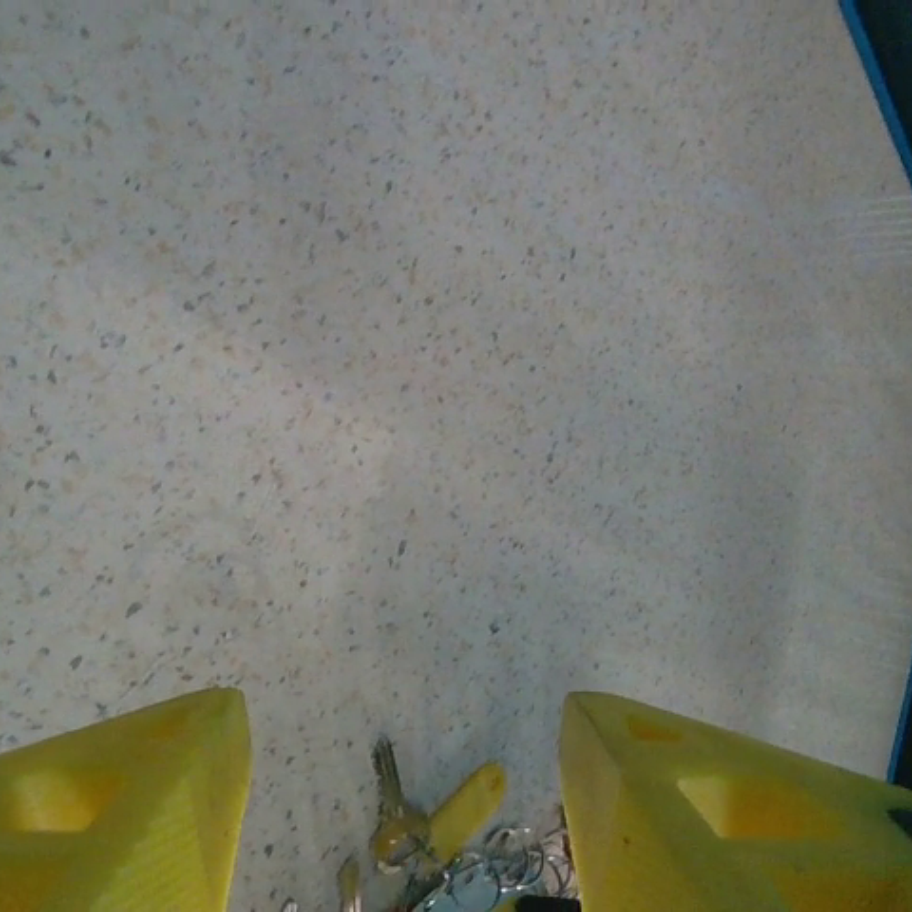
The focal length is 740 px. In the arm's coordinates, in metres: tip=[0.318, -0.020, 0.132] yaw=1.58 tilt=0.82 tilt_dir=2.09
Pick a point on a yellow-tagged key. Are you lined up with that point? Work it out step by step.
Yellow-tagged key: at (460, 812)
Spot straight below the gripper: (71, 552)
Offset right in the picture ~ 0.139 m
Offset up in the picture ~ -0.125 m
Picture right, in the arm's axes = (cos(yaw), sin(yaw)) = (cos(1.58), sin(1.58)) = (-0.009, 1.000)
Picture up, in the arm's axes = (-sin(yaw), cos(yaw)) = (-1.000, -0.009)
Move = offset right * picture right + offset up * picture up = 0.139 * (-0.009, 1.000) + (-0.125) * (-1.000, -0.009) = (0.124, 0.140) m
Goal = tip + move = (0.318, -0.020) + (0.124, 0.140) = (0.442, 0.120) m
Distance to move = sqrt(0.124**2 + 0.140**2) = 0.187 m
Lined up (within 0.02 m)? 0.187 >= 0.02, so no
